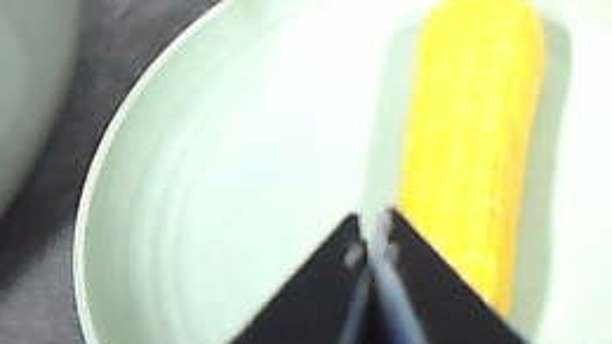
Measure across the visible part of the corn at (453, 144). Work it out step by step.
True size: about 3.8 cm
Endpoints: (402, 137), (528, 155)
Size in the image = sqrt((528 - 402)^2 + (155 - 137)^2) = 127 px
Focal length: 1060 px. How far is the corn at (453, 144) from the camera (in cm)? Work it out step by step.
Distance = focal length * true size / size in the image = 1060 * 3.8 / 127 = 31.7 cm
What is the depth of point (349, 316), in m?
0.105
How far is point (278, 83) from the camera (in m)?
0.371
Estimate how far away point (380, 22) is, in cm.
37.6
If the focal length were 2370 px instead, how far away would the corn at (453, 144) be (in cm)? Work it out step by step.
Distance = focal length * true size / size in the image = 2370 * 3.8 / 127 = 70.9 cm
